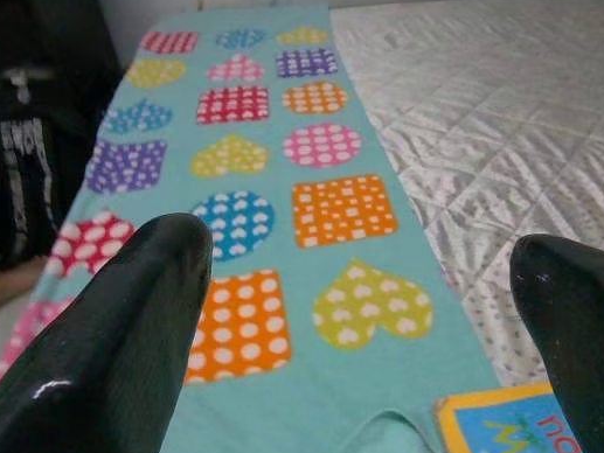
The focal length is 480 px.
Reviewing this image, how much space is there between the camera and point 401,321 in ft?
1.61

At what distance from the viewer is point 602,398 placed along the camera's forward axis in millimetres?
70

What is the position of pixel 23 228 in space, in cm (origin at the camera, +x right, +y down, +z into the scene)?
(-62.1, 0.3, 110.7)

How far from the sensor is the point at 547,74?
0.92 meters

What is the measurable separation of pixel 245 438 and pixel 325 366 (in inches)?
3.82

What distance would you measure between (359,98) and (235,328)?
0.55 meters

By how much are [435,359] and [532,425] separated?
9.9 cm

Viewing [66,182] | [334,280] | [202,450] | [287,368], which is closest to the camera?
[202,450]

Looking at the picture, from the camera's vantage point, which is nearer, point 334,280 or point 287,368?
point 287,368

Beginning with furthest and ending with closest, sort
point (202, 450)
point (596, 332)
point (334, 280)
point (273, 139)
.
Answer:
point (273, 139), point (334, 280), point (202, 450), point (596, 332)

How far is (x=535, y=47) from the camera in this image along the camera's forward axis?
3.368 feet

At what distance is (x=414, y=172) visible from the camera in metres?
0.70

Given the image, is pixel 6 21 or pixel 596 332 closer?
pixel 596 332

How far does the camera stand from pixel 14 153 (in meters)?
1.07

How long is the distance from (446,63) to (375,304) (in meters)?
0.68

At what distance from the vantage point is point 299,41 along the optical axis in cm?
111.3

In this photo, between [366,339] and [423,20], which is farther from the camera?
[423,20]

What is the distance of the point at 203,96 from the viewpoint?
3.038 ft

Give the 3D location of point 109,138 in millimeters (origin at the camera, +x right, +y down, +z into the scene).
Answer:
(-324, -150, 823)

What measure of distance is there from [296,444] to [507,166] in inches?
19.84

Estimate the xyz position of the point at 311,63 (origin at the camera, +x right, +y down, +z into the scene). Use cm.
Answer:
(2.2, -35.2, 101.9)

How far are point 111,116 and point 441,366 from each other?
2.369ft

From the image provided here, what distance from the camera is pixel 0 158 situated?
3.505ft
